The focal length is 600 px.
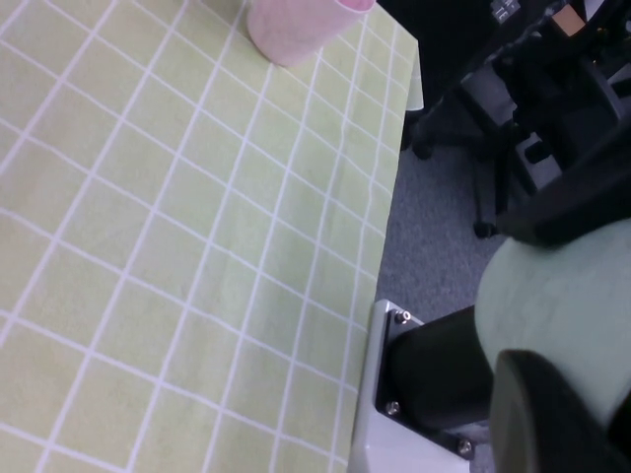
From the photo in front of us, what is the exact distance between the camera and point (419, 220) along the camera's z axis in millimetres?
1240

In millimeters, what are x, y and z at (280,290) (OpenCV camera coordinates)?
(-18, 24, 295)

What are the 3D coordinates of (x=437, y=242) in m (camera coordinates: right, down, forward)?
(0.248, 0.001, 1.241)

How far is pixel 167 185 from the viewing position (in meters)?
0.277

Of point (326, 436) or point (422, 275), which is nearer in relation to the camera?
point (326, 436)

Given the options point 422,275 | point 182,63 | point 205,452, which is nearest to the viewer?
point 205,452

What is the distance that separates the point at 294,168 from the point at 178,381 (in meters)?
0.131

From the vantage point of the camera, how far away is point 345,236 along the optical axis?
33.2cm

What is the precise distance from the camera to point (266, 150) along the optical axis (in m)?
0.318

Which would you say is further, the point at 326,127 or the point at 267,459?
the point at 326,127

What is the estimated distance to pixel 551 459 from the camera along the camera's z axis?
0.077 m

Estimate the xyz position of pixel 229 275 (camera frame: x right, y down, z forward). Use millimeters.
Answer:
(-41, 16, 281)

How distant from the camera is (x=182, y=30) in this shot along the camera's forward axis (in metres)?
0.317

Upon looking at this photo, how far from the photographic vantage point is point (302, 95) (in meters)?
0.348

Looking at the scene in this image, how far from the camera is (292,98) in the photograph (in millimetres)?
342

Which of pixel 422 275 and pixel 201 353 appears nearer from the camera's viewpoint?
pixel 201 353

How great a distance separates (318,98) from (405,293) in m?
0.797

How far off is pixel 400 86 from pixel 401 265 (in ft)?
2.460

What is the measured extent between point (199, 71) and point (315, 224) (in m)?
0.099

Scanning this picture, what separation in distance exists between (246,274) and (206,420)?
7.0cm

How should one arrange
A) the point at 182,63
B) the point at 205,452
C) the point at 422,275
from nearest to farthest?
the point at 205,452, the point at 182,63, the point at 422,275

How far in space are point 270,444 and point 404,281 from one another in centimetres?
88.5

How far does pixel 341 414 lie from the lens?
0.287m
